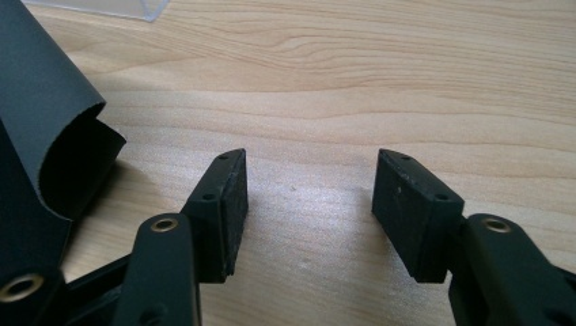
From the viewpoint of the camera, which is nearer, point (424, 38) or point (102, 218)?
point (102, 218)

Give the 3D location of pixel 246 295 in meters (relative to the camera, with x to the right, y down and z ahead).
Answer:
(-0.013, 0.044, 0.097)

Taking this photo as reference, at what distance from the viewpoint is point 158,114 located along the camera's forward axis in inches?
5.26

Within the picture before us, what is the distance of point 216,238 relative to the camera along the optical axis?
6.9 centimetres

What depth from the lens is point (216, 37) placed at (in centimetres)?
15.9

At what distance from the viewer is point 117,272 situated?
0.207 ft

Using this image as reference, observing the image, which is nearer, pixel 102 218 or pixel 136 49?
pixel 102 218

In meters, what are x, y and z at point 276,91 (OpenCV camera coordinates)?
(-0.005, -0.034, 0.140)

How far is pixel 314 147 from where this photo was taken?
12.5 cm

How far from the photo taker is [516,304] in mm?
45

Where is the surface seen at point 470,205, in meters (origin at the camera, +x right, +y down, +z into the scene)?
(0.070, 0.016, 0.112)

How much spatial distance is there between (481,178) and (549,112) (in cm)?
5.4

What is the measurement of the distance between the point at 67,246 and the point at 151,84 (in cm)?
7.8

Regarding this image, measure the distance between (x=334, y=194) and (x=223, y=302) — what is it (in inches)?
2.14

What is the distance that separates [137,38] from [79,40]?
0.031 m

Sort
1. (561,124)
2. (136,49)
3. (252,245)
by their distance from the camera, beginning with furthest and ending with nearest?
(136,49) → (561,124) → (252,245)

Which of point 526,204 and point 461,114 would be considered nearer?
point 526,204

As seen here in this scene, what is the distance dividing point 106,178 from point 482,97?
171 mm

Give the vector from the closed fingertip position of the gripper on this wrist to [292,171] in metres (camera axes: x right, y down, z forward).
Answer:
(-0.007, -0.003, 0.007)

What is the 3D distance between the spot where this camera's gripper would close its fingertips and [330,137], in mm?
25

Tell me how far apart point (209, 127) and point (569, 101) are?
16.7 centimetres

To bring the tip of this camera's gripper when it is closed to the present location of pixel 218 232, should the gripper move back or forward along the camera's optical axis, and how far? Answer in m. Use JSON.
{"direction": "back", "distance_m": 0.043}

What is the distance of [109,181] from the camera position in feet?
0.385

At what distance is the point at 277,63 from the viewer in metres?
0.149

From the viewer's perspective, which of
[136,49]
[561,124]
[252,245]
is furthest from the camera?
[136,49]

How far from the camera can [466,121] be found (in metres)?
0.132

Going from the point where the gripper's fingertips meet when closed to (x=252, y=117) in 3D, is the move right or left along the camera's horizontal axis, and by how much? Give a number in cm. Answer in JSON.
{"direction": "left", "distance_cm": 2.5}
